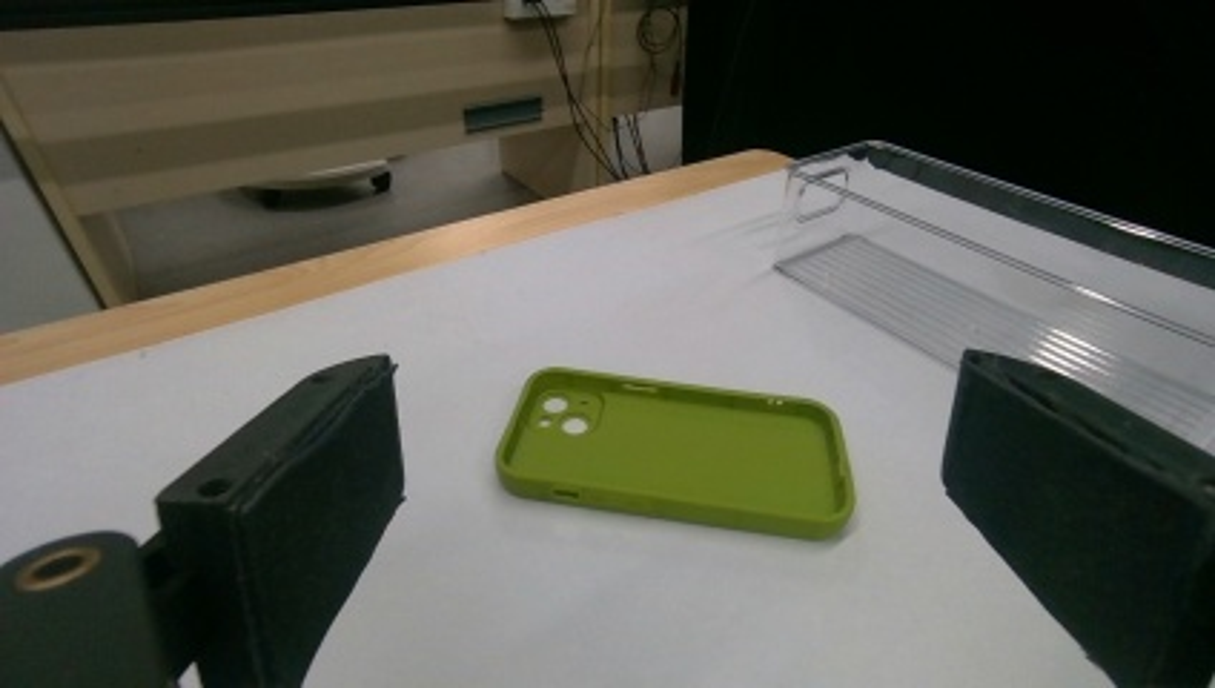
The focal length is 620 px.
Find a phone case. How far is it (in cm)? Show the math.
Position in the image: (677, 448)
Opposite edges: (509, 427), (849, 475)
Apparent span = √((849 − 509)² + (475 − 427)²) = 343 px
Real span ≈ 15.3 cm
Depth = focal length × real span / apparent span = 620 × 15.3 / 343 = 27.7 cm
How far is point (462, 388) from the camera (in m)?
0.324
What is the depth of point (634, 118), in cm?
171.5
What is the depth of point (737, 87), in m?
1.404
